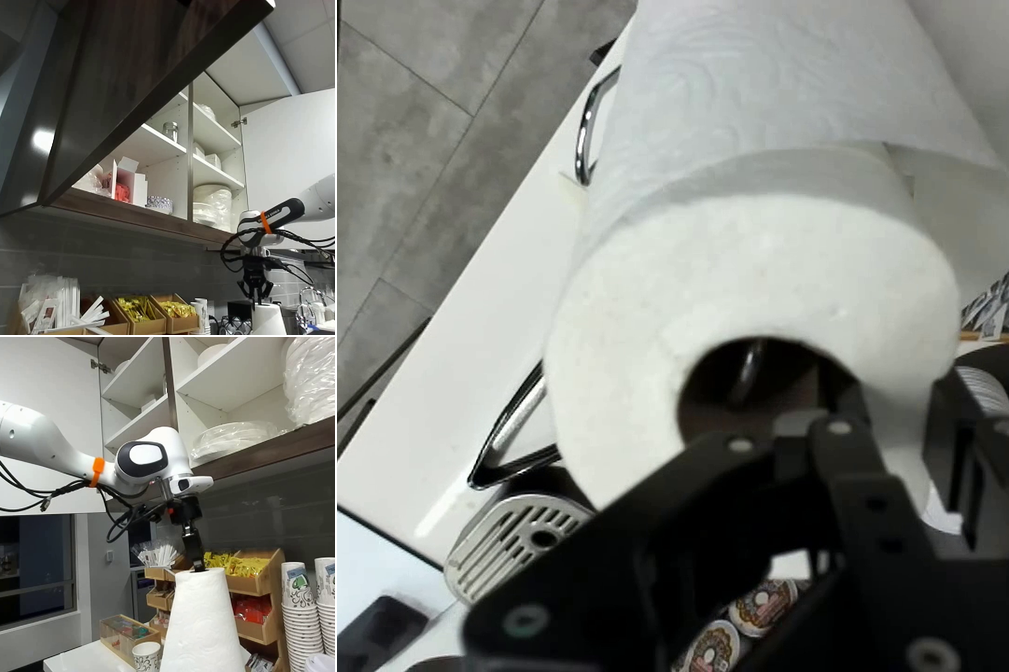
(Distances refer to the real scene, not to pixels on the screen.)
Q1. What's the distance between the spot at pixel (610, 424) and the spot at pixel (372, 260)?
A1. It comes to 156.4 centimeters.

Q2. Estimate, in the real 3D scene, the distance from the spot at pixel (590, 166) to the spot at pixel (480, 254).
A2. 12.6 centimeters

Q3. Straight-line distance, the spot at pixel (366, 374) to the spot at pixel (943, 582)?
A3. It comes to 183.4 centimeters.

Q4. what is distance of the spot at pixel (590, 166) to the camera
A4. I'd estimate 52.7 centimeters.

